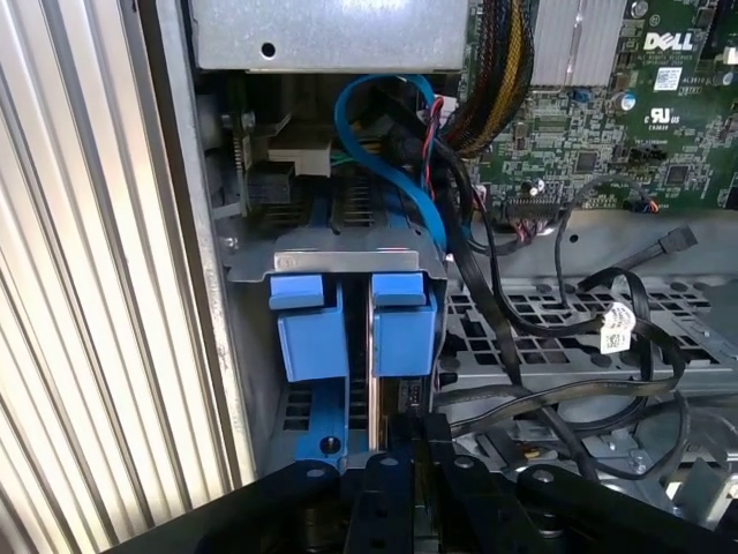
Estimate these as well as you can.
Camera distance of point (634, 142), in cm? Digits only. 26.0
What's the range from the camera to point (640, 256), in cm? Digits only. 29.9
How far is point (257, 316) from where the picture was taken, in cm? Digits only. 18.3
Which is nearer to the camera, would you say: point (383, 502) or point (98, 135)? point (383, 502)
Estimate the camera's range to point (715, 166). (in cm) Digits only. 26.9
